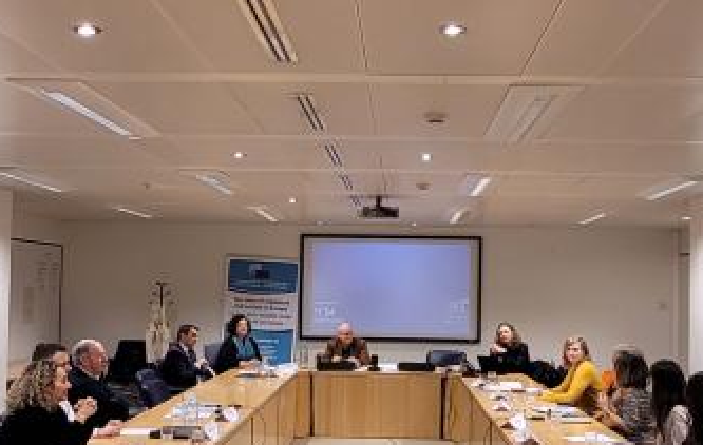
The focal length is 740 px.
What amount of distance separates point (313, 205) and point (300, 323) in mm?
2828

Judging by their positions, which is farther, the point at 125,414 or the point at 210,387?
the point at 210,387

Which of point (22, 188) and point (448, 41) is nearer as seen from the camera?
point (448, 41)

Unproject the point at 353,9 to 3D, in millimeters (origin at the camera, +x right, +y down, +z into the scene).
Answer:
(7, -711, 2532)

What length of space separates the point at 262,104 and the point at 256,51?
0.83m

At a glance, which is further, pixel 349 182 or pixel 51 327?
pixel 51 327

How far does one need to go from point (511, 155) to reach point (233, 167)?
210 centimetres

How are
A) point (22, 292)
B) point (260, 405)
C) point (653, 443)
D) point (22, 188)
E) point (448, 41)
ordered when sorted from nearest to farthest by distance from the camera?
point (448, 41) < point (653, 443) < point (260, 405) < point (22, 188) < point (22, 292)

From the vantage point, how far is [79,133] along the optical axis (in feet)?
15.0

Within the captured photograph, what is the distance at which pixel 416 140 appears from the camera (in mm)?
4611

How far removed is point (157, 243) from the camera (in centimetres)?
1071

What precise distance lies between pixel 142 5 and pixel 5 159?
3.51 m

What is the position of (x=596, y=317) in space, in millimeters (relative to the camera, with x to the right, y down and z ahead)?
(3387, 1324, 10147)

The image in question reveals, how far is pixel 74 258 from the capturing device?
10810 millimetres

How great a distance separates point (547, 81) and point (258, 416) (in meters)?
3.37

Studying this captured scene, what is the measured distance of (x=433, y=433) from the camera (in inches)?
305

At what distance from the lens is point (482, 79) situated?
130 inches

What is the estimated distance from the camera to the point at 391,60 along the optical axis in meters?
3.06

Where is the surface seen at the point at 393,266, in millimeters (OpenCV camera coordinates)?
(593, 635, 10361)

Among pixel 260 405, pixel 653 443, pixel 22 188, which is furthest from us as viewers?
pixel 22 188

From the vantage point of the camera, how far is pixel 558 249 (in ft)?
33.8

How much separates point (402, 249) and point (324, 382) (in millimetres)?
3009

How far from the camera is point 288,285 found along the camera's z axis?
10.5 meters
